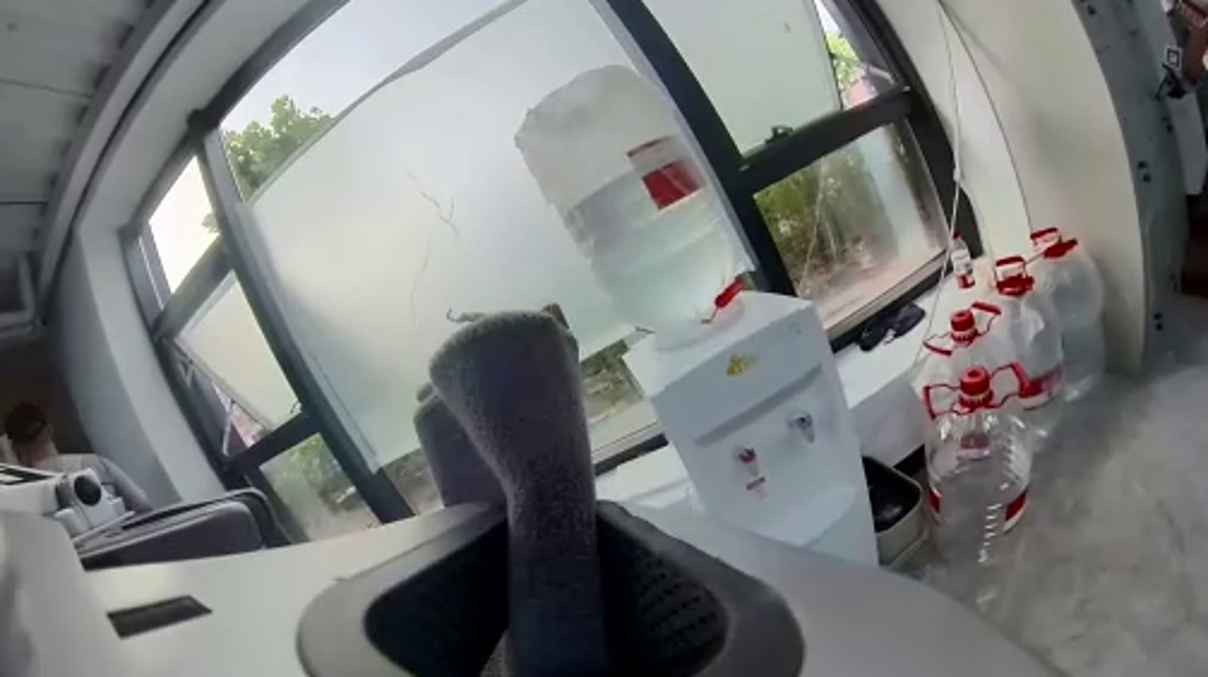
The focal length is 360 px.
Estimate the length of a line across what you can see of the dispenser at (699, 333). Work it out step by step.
Real size ≈ 30.5 cm
Endpoints: (630, 371), (772, 295)
Size in the image = √((772 − 630)² + (371 − 295)²) = 161 px
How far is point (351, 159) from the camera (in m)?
1.21
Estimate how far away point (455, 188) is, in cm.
119.5
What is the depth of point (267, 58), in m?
1.13
